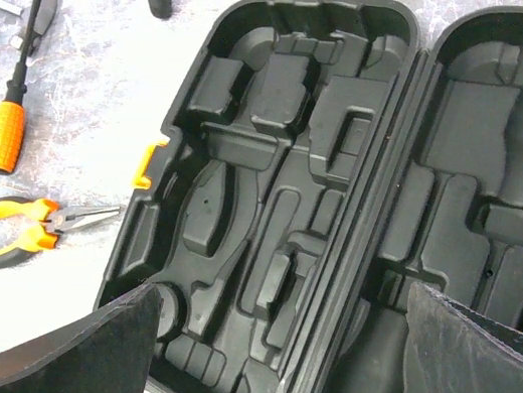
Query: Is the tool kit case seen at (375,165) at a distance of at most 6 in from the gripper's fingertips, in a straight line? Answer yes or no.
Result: yes
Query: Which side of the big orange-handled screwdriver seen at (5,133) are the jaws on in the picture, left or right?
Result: right
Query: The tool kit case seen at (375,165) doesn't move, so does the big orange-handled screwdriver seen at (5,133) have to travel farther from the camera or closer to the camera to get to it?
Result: closer
